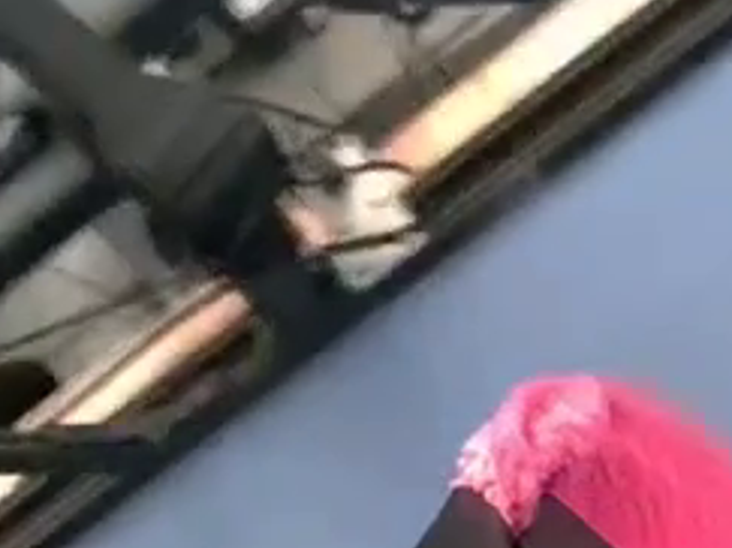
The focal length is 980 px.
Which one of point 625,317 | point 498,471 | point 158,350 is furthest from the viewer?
point 158,350

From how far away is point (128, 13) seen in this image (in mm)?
577

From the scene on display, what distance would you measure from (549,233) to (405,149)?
0.541ft

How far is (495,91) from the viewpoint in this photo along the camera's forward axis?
0.715 m

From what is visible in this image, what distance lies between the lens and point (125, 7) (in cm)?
57.5

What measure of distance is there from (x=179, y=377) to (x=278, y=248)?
4.88 inches

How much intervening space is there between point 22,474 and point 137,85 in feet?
0.768

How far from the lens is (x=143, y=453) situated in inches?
24.59

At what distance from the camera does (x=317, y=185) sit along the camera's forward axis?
69.4 cm

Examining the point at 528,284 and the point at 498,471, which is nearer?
the point at 498,471

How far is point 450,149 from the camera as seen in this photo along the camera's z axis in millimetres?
686

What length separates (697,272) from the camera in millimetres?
491

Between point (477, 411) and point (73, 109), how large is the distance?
0.887 feet

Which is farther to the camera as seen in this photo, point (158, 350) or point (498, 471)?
point (158, 350)

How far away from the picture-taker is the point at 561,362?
49.9 centimetres

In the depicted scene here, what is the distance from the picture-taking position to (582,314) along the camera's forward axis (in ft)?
1.696

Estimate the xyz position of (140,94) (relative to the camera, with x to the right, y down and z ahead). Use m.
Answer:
(-0.121, -0.095, 0.543)

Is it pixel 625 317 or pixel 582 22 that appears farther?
pixel 582 22

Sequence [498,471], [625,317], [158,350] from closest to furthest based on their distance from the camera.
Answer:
[498,471] → [625,317] → [158,350]

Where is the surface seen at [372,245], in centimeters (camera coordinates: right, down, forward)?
(0.4, -1.7, 63.5)

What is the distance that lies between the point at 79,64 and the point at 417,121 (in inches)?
10.93

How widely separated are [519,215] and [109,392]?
0.291 metres

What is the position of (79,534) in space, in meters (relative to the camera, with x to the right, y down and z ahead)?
(-0.188, 0.171, 0.634)
